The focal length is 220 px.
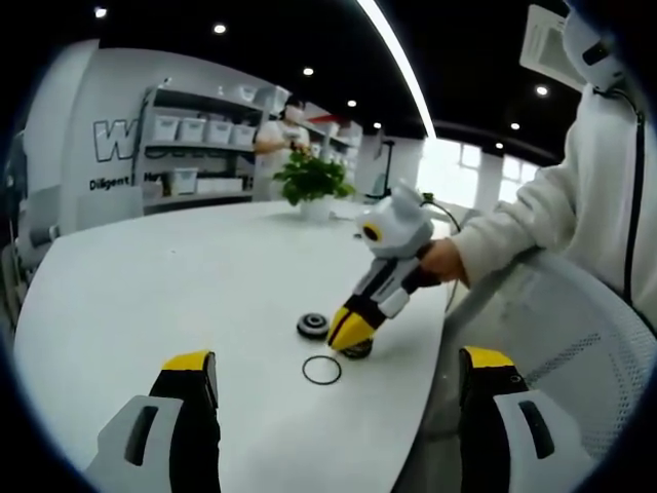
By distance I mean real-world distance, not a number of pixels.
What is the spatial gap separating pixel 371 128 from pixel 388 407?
19.516 ft

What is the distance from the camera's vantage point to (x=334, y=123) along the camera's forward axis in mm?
3394

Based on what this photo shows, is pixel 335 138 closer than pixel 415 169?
Yes

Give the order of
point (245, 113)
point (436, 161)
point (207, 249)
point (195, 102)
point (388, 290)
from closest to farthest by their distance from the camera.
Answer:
point (388, 290) < point (207, 249) < point (195, 102) < point (245, 113) < point (436, 161)

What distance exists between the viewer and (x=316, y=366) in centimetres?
22.3

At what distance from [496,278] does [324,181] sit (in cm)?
74.3

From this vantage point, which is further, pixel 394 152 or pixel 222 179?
pixel 394 152

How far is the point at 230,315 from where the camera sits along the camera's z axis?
280 mm

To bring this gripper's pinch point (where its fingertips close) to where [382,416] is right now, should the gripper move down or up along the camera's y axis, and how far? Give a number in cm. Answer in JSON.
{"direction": "down", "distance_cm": 10.2}

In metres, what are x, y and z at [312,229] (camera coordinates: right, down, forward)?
(-0.084, -0.082, 0.813)

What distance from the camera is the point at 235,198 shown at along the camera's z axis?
9.143 feet

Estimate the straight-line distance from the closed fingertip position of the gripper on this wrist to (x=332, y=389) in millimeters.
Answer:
116

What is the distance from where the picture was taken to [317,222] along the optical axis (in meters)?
0.948

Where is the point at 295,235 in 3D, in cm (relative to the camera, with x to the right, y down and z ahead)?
(-13.2, -5.2, 71.3)

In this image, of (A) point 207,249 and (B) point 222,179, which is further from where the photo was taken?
(B) point 222,179

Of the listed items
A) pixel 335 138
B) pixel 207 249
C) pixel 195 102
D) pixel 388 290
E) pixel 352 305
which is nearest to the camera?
pixel 388 290

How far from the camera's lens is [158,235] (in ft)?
1.730

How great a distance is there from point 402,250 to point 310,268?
11.19 inches

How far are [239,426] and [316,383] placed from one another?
0.095 metres

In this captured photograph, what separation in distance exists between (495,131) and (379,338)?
5137 millimetres

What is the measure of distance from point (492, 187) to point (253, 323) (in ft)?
18.852

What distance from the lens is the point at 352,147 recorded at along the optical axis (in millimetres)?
4423

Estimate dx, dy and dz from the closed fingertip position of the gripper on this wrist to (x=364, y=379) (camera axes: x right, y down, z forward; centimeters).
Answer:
(3.0, 8.4, 9.6)

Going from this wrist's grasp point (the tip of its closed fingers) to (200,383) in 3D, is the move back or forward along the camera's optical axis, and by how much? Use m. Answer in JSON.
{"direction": "back", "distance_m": 0.051}

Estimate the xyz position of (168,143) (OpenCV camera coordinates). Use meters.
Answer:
(-1.505, -0.981, 1.365)

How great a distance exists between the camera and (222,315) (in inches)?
10.81

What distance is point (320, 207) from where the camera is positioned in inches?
37.13
